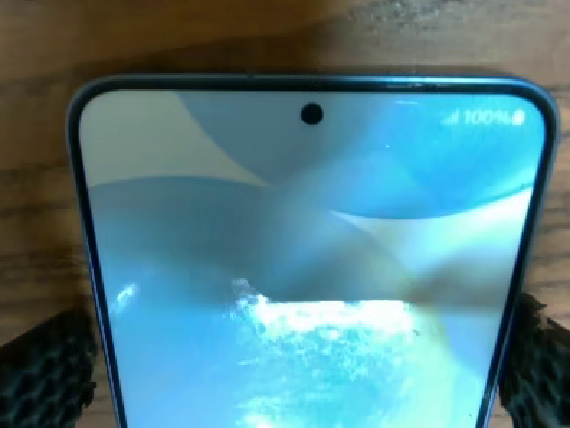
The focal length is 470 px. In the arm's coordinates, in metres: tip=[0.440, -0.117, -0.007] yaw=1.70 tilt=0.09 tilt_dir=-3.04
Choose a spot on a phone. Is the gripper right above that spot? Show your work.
Phone: at (310, 203)
Where the gripper would land: (276, 335)
Gap right in the image ≈ 0.005 m
Gap up in the image ≈ 0.032 m
Image right, in the arm's axes = (cos(yaw), sin(yaw)) = (cos(1.70), sin(1.70)) = (-0.129, 0.992)
Image up, in the arm's axes = (-sin(yaw), cos(yaw)) = (-0.992, -0.129)
Move = gap right · image right + gap up · image up = 0.005 · (-0.129, 0.992) + 0.032 · (-0.992, -0.129) = (-0.032, 0.001) m
Goal = tip + move = (0.440, -0.117) + (-0.032, 0.001) = (0.408, -0.116) m
Distance to move = √((-0.032)² + 0.001²) = 0.032 m
Lined up (within 0.02 m)? 0.032 ≥ 0.02, so no
